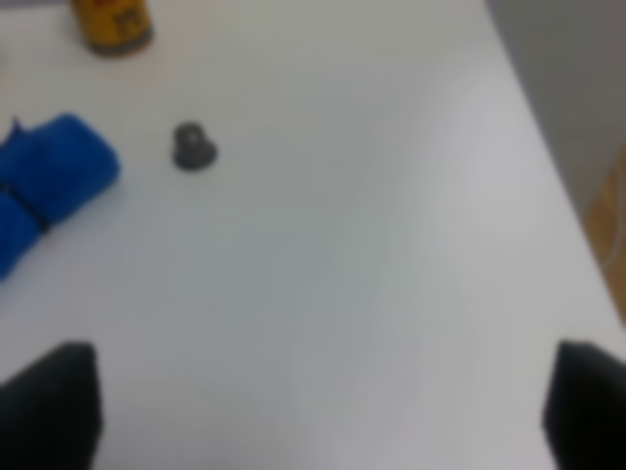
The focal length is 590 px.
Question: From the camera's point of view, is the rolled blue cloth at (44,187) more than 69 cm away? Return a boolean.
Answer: False

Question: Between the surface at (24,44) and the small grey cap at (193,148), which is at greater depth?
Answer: The surface at (24,44)

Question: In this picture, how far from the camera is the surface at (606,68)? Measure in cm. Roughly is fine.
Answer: About 86 cm

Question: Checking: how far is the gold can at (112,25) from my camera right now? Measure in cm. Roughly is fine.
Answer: About 53 cm

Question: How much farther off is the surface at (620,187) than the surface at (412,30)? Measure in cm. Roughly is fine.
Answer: About 84 cm

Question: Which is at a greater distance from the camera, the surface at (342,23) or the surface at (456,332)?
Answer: The surface at (342,23)

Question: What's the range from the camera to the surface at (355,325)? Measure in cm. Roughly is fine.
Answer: About 38 cm

